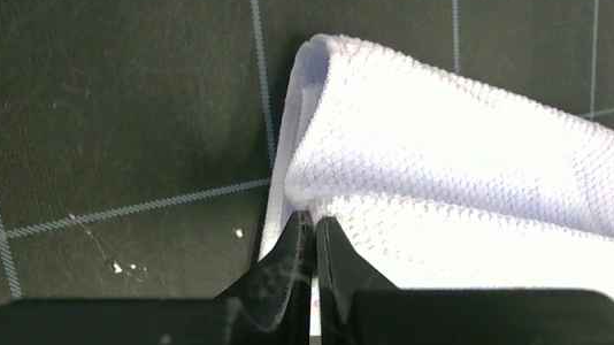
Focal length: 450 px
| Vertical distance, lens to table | 18.7 cm. |
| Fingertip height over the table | 5.6 cm. |
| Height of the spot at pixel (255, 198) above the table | 0.0 cm. |
